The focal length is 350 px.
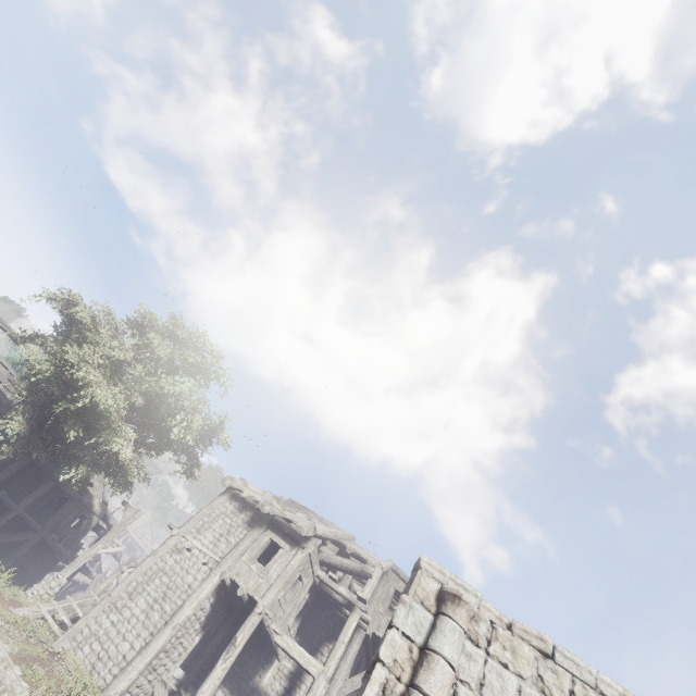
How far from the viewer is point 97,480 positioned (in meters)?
28.4

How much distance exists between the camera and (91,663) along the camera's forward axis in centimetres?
1131

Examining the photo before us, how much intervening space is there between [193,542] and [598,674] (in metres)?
14.0

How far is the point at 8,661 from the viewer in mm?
8102

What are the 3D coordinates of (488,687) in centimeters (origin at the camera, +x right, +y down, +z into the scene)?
(250, 603, 617)

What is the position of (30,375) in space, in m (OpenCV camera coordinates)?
(-13.27, 1.16, 14.56)

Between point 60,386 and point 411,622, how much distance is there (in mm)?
15299

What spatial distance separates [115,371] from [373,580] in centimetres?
1504

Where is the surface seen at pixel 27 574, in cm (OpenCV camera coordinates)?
(-2085, 1476, 2266)

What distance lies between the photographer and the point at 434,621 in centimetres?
683

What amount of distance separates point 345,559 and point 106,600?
9506mm

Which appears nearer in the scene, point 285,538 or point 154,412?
point 285,538

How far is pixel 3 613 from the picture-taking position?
37.5 ft

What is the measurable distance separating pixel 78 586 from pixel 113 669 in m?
28.7

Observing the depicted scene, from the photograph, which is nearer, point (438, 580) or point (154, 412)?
point (438, 580)

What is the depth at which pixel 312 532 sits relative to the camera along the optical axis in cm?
1450

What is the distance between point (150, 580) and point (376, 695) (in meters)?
11.5

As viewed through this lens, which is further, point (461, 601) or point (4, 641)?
point (4, 641)

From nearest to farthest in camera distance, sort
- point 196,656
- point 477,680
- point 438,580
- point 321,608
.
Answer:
point 477,680
point 438,580
point 196,656
point 321,608

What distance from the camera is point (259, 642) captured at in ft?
50.3

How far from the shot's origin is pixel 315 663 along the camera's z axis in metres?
13.3

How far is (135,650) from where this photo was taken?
11.6 meters

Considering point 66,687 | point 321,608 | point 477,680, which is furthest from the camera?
point 321,608
